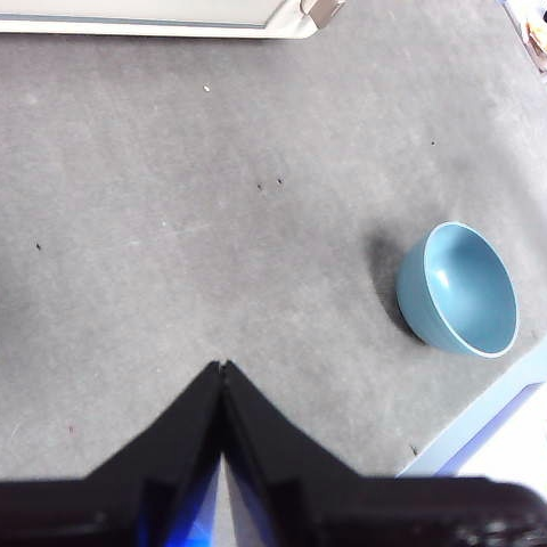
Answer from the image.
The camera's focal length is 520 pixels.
Which way is the bowl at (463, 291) from the fingertips, left or right, and how far?
Answer: 23.2 centimeters right
If we only count the gripper's forward direction, how far is the bowl from the fingertips?
Answer: roughly 35.8 centimeters
